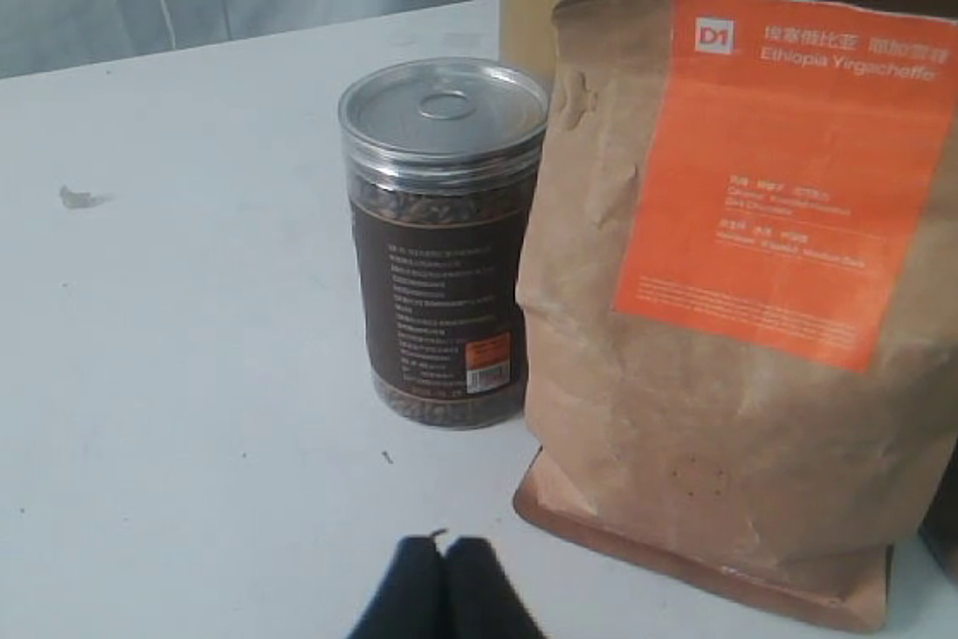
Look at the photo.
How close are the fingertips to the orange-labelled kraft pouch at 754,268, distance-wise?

14 cm

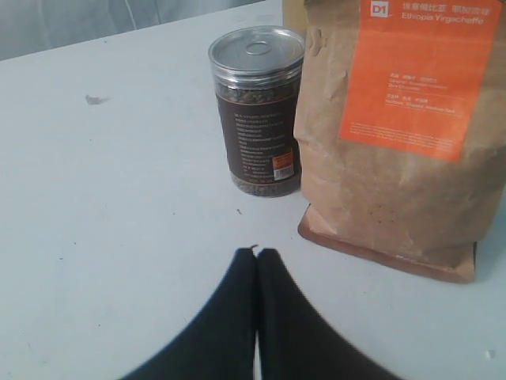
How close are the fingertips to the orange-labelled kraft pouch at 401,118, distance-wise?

14 cm

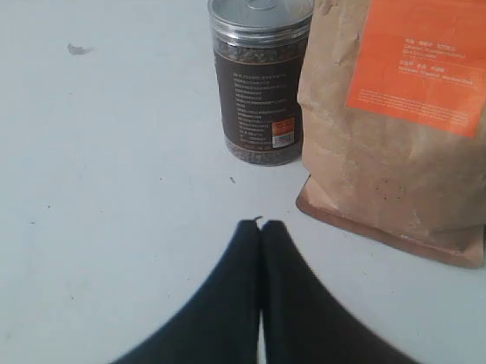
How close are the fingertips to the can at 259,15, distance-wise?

19 cm

